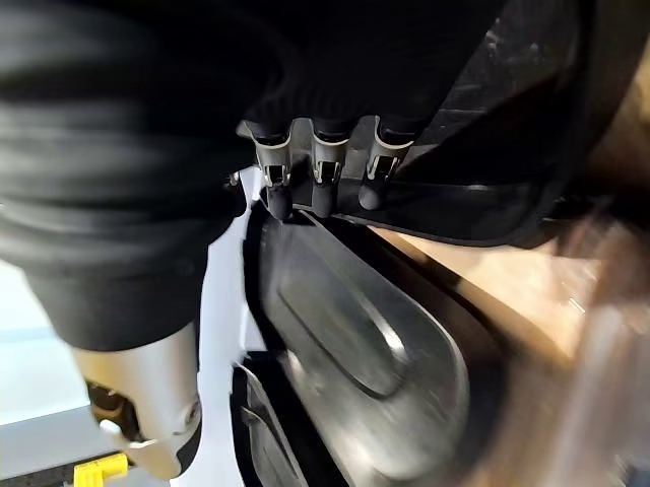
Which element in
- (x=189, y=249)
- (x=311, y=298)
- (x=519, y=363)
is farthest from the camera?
(x=311, y=298)

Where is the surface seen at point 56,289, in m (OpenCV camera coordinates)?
(-0.045, 0.006, 0.058)

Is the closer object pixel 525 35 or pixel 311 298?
pixel 525 35

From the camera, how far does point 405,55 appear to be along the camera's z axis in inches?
2.43

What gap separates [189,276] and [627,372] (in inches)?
5.51

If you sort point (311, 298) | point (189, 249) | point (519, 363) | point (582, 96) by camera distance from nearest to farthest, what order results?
point (189, 249)
point (582, 96)
point (519, 363)
point (311, 298)

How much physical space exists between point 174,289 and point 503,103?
0.434 ft

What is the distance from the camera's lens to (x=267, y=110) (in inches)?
2.85

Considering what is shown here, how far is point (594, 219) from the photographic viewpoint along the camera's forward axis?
0.111 metres

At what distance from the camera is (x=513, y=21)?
111mm

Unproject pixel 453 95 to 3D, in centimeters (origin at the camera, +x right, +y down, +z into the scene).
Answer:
(5.9, -6.7, 13.3)

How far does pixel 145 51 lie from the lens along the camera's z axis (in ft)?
0.135

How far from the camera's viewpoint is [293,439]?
0.240 meters

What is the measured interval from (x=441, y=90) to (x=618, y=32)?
0.075 m

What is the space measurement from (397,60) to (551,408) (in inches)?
5.43

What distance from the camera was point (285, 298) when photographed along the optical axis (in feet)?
0.962

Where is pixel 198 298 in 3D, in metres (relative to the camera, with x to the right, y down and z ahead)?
(-0.026, 0.009, 0.075)

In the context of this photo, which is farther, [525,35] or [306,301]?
[306,301]

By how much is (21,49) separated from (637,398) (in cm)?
17.1

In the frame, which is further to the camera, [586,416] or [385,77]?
[586,416]

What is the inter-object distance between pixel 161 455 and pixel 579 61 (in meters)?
0.175

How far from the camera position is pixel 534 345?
128 millimetres

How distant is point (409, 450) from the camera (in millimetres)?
180
